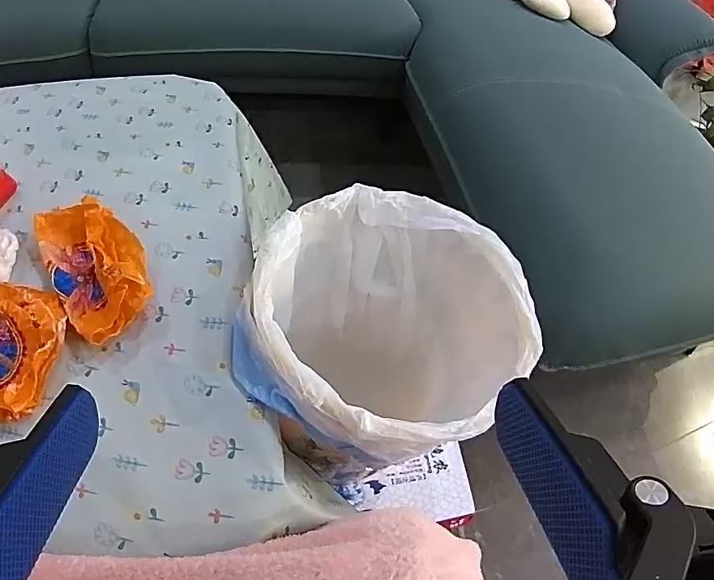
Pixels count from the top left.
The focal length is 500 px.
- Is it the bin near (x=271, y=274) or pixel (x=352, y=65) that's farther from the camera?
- pixel (x=352, y=65)
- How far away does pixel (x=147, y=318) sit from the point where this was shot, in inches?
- 15.4 inches
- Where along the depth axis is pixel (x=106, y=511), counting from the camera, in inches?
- 11.7 inches
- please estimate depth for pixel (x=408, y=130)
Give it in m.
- 1.365 meters
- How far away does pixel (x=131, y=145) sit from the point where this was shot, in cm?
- 50.4 centimeters
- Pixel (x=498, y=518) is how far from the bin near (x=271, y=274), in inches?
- 26.0 inches
